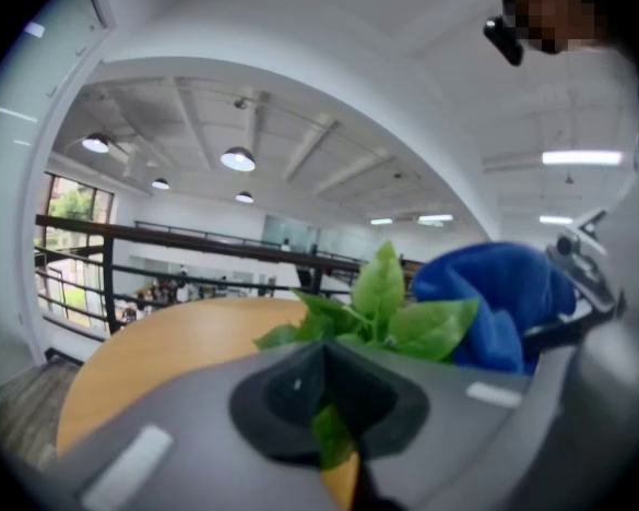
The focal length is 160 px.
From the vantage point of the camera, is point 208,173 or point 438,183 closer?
point 438,183

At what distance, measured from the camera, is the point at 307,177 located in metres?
5.674

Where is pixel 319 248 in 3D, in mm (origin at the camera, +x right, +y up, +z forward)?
(-1, 314, 7231)

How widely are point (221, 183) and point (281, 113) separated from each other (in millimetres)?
3820

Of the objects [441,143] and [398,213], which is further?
[398,213]

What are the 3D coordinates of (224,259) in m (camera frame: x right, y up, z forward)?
(-3.746, -0.141, 5.977)

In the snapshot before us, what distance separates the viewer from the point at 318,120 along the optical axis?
2787 mm

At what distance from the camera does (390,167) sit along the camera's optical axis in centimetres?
373.9

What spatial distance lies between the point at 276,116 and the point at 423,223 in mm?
5755

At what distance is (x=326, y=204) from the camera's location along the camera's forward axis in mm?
7075

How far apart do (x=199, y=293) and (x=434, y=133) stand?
9.409m

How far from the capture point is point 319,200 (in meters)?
6.944

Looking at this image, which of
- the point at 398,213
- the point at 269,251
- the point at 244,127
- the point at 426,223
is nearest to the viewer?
the point at 269,251

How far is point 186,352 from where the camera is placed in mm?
306

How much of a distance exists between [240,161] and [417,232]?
21.847ft

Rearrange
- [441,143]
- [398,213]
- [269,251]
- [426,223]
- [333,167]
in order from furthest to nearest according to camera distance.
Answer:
[398,213] → [426,223] → [333,167] → [441,143] → [269,251]

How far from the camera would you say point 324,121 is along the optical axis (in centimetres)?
277.7

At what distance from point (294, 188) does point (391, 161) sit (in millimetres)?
4085

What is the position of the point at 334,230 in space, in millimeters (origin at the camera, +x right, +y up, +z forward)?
(696, 1125, 7427)

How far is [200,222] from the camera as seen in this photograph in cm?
514.8

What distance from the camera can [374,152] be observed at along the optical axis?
3.450m

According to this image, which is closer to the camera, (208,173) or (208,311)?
(208,311)

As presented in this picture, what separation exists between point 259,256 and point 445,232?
21.973ft
